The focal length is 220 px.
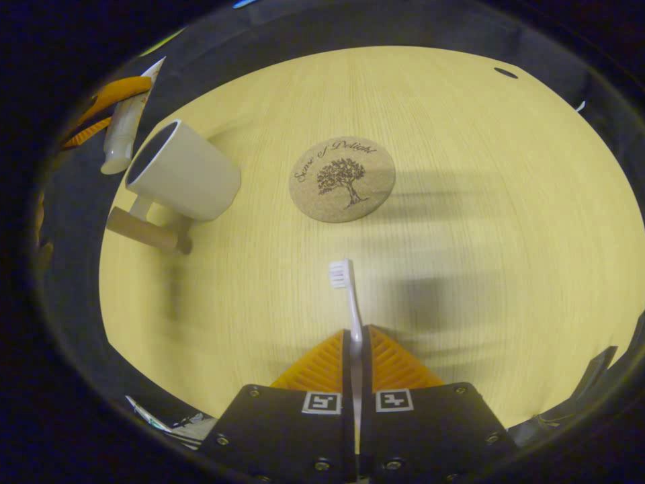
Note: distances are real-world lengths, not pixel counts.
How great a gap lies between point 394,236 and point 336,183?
0.07 metres

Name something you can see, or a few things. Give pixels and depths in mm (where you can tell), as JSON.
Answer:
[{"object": "desktop", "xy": [496, 202], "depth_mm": 132}, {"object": "white cup", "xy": [184, 171], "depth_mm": 145}, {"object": "toothpaste tube", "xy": [121, 131]}, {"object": "round cork coaster", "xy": [342, 179], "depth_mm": 176}, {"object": "wooden handle", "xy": [144, 230]}, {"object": "white toothbrush", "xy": [347, 276], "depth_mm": 150}]

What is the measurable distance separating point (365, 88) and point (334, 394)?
1.146ft

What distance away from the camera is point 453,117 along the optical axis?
0.17 metres

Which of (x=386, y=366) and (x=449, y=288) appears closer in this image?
(x=386, y=366)

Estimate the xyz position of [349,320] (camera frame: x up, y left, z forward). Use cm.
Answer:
(-6.4, -1.8, 14.6)

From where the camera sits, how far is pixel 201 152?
0.501 feet

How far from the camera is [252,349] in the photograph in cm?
16.2

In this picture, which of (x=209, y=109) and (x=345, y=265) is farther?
(x=209, y=109)

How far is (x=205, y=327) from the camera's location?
0.605ft

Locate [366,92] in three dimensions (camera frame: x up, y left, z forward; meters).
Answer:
(0.226, -0.047, 0.216)

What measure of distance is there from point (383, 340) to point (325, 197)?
5.14 inches

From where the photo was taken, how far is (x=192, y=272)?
20.7 centimetres

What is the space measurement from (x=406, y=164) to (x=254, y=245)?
0.516 feet

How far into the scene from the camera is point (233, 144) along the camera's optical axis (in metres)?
0.25

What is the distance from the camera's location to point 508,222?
0.12 m

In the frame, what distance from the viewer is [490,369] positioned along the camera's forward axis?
0.10 metres

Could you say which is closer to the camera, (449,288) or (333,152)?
(449,288)
